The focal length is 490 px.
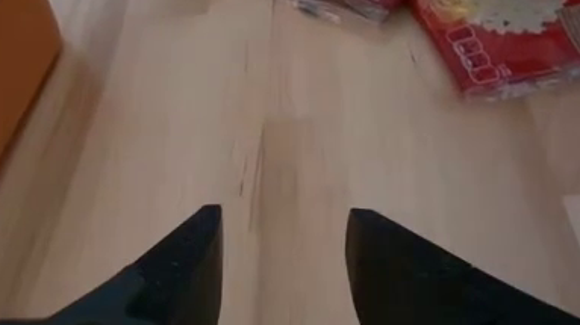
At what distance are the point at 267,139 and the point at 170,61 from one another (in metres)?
0.10

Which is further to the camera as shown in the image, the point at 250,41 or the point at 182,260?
the point at 250,41

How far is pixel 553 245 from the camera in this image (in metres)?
0.22

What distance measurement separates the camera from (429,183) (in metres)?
0.24

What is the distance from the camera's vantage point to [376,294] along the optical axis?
0.09 m

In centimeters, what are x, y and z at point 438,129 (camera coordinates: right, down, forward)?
(7.6, -1.7, 25.9)

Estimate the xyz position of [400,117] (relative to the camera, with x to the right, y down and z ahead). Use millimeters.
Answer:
(58, -24, 267)

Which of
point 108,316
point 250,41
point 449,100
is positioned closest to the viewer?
point 108,316

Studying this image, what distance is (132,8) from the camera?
0.36m

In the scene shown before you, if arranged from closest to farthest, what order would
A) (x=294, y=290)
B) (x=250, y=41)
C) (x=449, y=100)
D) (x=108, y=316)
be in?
(x=108, y=316) → (x=294, y=290) → (x=449, y=100) → (x=250, y=41)

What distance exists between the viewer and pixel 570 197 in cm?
22.9

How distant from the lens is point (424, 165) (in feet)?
0.81

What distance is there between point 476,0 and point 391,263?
0.845 feet

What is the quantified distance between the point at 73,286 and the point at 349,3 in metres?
0.23

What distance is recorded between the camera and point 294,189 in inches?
9.79

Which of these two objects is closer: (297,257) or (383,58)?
(297,257)

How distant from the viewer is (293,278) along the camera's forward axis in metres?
0.22

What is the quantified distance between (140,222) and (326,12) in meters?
0.18

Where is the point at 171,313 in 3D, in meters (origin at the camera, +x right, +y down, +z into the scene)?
(-0.015, 0.019, 0.061)

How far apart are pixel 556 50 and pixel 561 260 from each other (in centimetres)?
11.5

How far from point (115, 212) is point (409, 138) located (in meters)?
0.16

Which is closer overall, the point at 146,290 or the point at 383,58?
the point at 146,290

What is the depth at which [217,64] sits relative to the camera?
12.26 inches
